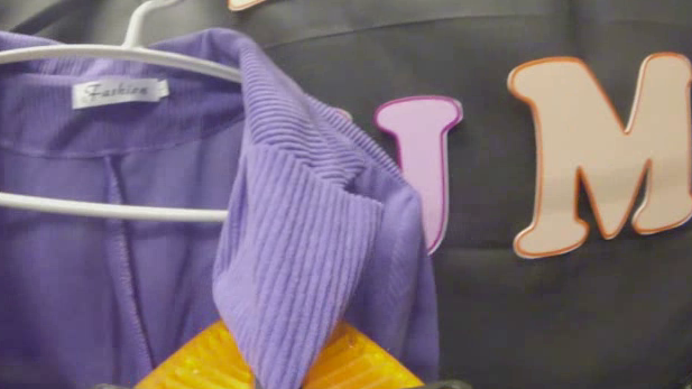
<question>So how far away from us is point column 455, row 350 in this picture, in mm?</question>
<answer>Roughly 529mm</answer>
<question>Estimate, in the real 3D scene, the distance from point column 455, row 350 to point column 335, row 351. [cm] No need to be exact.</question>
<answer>Roughly 52cm</answer>
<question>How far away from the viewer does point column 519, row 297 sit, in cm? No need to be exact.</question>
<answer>Roughly 50cm</answer>
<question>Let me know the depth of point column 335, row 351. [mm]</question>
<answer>Roughly 105mm</answer>
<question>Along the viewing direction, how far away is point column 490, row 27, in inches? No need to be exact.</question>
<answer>Roughly 17in</answer>
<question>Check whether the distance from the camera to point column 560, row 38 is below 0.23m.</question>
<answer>No</answer>
